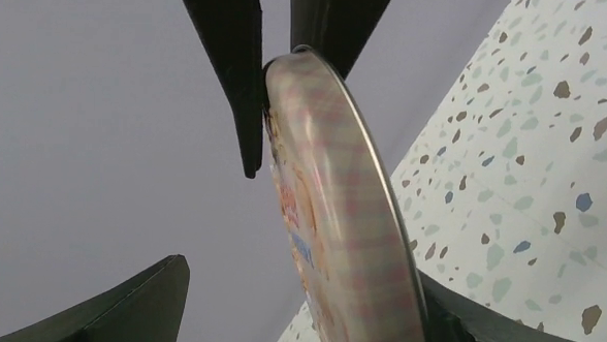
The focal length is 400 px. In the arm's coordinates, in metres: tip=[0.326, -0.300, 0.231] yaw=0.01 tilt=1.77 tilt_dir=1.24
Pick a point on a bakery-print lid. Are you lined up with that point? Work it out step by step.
Bakery-print lid: pixel (338, 204)
Going straight down, the gripper lands: below the picture
Offset right in the picture ≈ 0.049 m
Offset up in the picture ≈ -0.047 m (as if seen from straight overhead; perspective puts the point's pixel above the landing spot)
Picture right, in the arm's axes = (cos(yaw), sin(yaw)) = (cos(0.01), sin(0.01)) = (1.000, 0.010)
Picture up, in the arm's axes = (-sin(yaw), cos(yaw)) = (-0.010, 1.000)
Move = offset right × picture right + offset up × picture up = 0.049 × (1.000, 0.010) + (-0.047) × (-0.010, 1.000) = (0.049, -0.047) m
New position = tip + move = (0.326, -0.300) + (0.049, -0.047) = (0.375, -0.347) m
Length of the move = √(0.049² + (-0.047)²) = 0.068 m
Lined up (within 0.02 m)? 0.068 ≥ 0.02, so no
